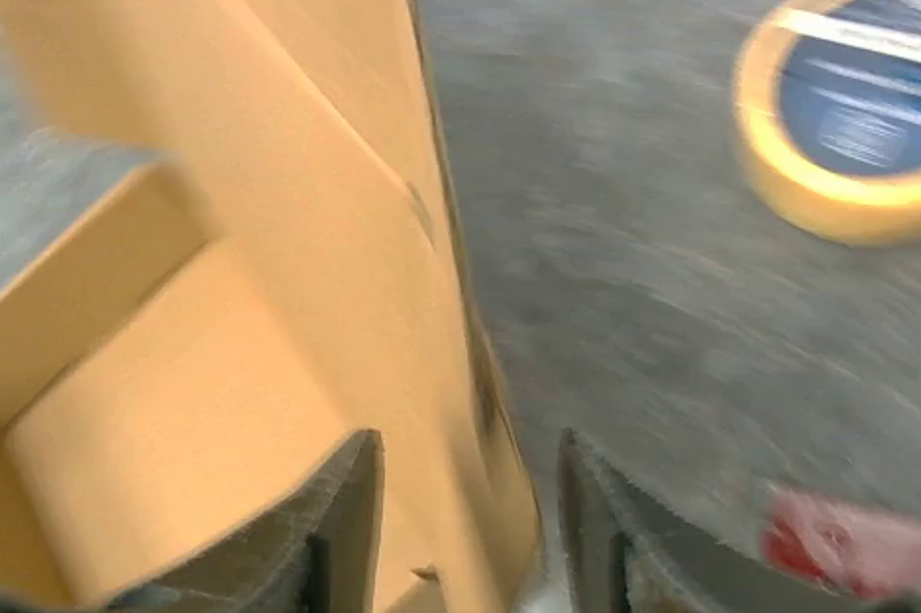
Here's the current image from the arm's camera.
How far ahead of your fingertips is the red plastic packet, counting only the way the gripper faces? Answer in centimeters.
I'd say 4.5 cm.
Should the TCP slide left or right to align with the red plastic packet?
Looks like right.
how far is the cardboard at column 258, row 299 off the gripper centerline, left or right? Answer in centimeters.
From here, 11.4 cm to the left.
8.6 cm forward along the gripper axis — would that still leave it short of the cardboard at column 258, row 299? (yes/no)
Yes.
